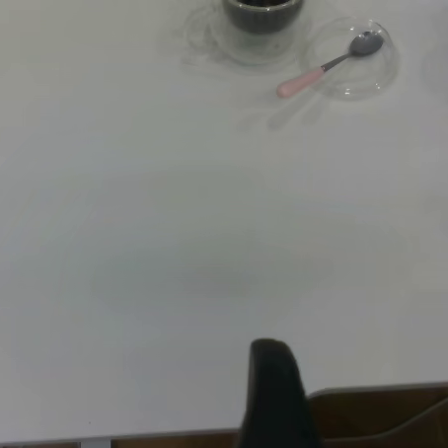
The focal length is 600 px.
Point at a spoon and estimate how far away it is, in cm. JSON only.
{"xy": [367, 43], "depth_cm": 58.0}
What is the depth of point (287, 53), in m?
0.59
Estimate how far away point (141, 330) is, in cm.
48.6
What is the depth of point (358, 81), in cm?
57.1
